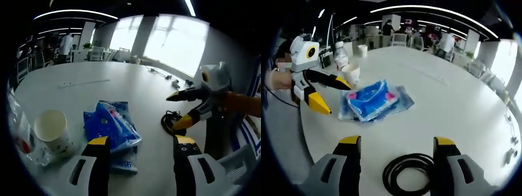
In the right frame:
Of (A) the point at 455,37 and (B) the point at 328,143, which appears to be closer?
(B) the point at 328,143

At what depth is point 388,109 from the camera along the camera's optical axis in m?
0.233

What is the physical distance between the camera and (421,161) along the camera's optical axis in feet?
0.463

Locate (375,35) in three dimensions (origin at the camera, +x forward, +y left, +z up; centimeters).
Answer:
(328.3, 95.2, 315.9)

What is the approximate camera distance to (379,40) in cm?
316.1

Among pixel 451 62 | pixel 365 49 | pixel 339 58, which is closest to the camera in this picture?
pixel 339 58

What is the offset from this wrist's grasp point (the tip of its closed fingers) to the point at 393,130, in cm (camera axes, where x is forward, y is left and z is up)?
(7.5, 1.7, -1.9)

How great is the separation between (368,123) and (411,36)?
11.489ft

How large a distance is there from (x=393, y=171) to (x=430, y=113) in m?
0.189

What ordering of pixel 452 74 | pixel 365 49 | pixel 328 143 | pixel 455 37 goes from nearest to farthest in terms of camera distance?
pixel 328 143 → pixel 452 74 → pixel 365 49 → pixel 455 37

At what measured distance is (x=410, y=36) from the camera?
2.630 meters

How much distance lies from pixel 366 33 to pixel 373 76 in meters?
4.845

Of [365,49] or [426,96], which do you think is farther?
[365,49]

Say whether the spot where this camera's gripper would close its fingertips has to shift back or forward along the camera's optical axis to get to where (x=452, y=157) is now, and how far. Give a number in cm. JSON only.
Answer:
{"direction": "back", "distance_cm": 7.7}

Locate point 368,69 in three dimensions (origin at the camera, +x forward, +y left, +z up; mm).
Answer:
(423, 142, 161)

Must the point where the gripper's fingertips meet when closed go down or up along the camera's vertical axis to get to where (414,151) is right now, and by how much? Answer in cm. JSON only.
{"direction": "down", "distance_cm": 6.0}

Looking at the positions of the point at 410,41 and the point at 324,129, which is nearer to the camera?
the point at 324,129

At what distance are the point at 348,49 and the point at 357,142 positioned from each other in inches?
85.22

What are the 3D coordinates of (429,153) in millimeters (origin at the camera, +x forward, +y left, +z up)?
(160, -79, -125)

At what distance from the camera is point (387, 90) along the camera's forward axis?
271mm

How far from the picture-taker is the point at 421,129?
208 mm

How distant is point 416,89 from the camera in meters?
0.325

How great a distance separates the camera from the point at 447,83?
15.46 inches

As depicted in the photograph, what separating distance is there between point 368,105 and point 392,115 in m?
0.069

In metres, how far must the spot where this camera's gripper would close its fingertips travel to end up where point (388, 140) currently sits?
0.072

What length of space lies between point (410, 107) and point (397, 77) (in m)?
0.189

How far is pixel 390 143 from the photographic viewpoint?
0.177m
